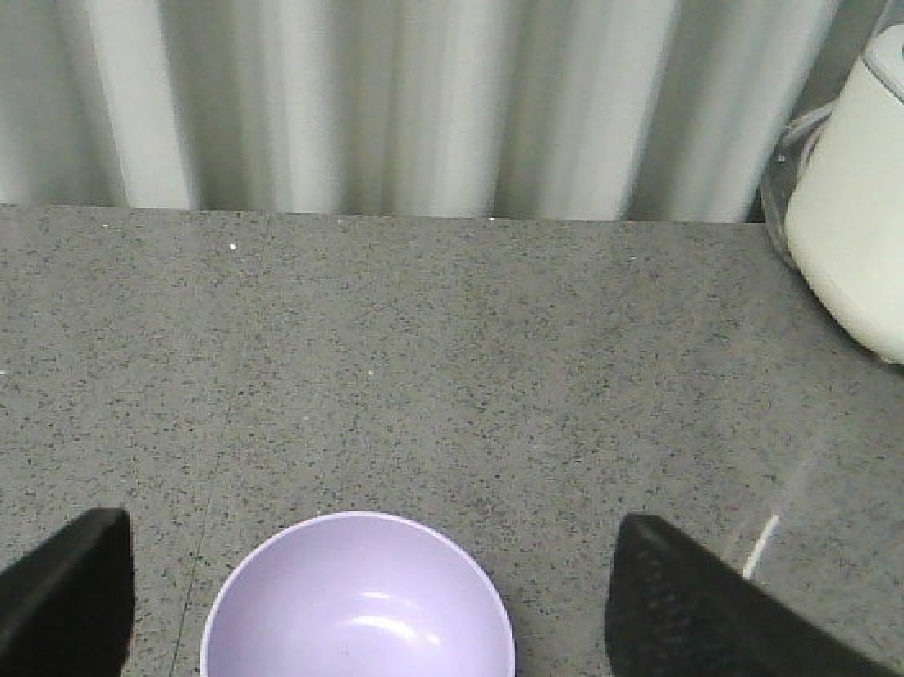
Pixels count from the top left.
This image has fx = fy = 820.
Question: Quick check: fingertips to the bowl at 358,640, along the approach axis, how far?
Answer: It's 22.3 cm.

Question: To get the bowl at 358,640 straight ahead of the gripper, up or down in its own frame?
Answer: The gripper should go down.

